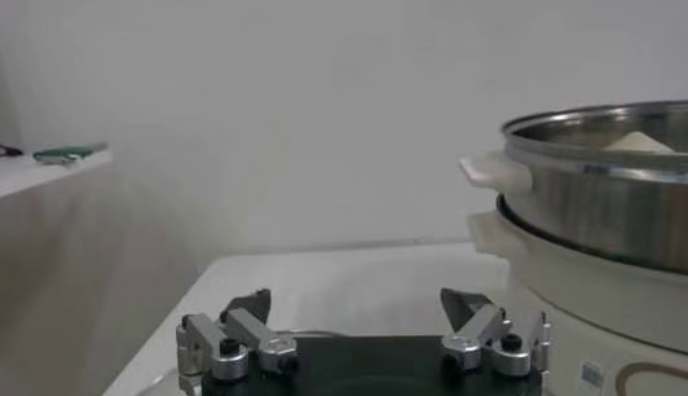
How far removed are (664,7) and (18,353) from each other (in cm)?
125.7

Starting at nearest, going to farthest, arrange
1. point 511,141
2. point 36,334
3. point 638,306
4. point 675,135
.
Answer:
point 638,306 < point 511,141 < point 675,135 < point 36,334

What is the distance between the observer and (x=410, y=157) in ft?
2.20

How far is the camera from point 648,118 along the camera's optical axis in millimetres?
448

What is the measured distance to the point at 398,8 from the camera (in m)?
0.61

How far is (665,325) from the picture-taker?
26.2 cm

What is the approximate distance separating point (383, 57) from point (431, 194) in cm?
22.5

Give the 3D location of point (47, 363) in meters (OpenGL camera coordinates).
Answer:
(-0.595, -0.330, -0.831)

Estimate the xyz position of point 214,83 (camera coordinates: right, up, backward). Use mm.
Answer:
(-203, 178, -656)

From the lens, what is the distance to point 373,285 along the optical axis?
1.925 ft

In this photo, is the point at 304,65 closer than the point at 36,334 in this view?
Yes

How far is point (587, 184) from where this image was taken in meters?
0.28

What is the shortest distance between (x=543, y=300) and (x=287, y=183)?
1.473 ft

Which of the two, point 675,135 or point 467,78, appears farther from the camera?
point 467,78

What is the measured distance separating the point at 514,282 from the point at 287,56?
17.84 inches

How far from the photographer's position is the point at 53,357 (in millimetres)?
826

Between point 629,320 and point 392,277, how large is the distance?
34.8cm

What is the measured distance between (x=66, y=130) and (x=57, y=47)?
0.13 meters

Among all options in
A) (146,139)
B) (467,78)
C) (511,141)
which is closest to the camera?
(511,141)

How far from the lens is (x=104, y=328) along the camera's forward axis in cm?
79.8

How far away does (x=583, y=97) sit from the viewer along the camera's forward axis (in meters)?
0.63

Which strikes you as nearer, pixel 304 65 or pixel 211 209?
pixel 304 65

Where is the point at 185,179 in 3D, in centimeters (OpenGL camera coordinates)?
(-26.5, 3.1, -70.4)
